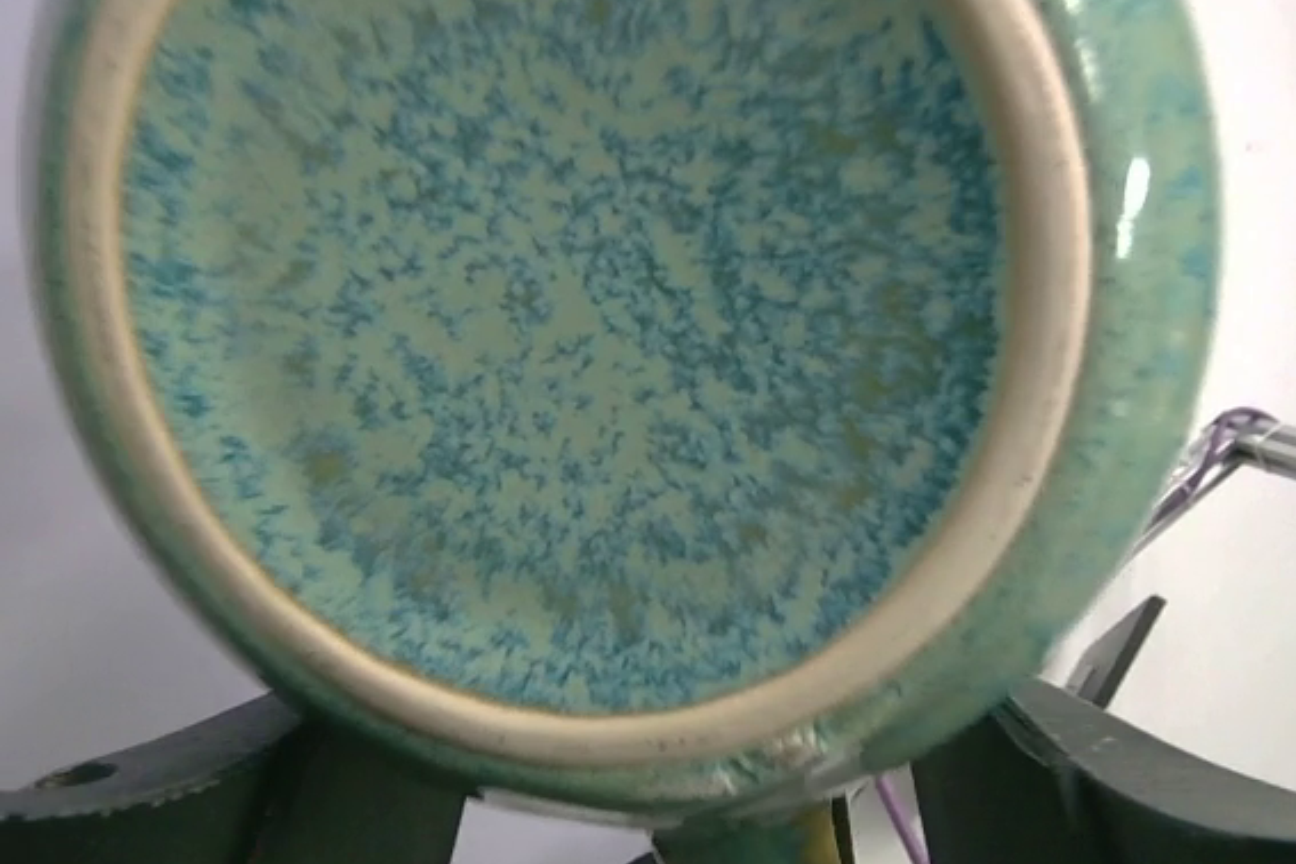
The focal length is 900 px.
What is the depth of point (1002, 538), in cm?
6.7
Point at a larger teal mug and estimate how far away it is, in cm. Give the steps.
Location: (643, 373)
Opposite edges: (97, 466), (1166, 466)
Size in the image = 1166 - 97 = 1069 px
Actual size: about 8.5 cm
Distance from the camera = focal length * actual size / size in the image = 900 * 8.5 / 1069 = 7.2 cm
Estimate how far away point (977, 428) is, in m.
0.067
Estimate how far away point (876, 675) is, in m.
0.071
